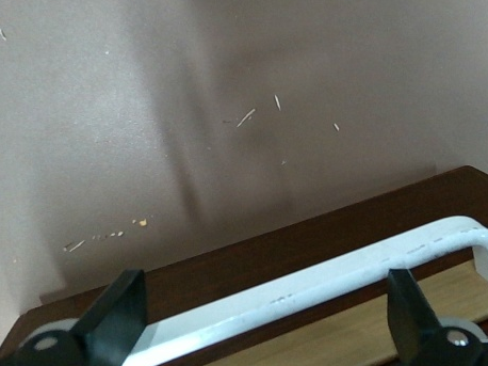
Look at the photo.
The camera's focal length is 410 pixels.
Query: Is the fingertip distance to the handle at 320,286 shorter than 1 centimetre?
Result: No
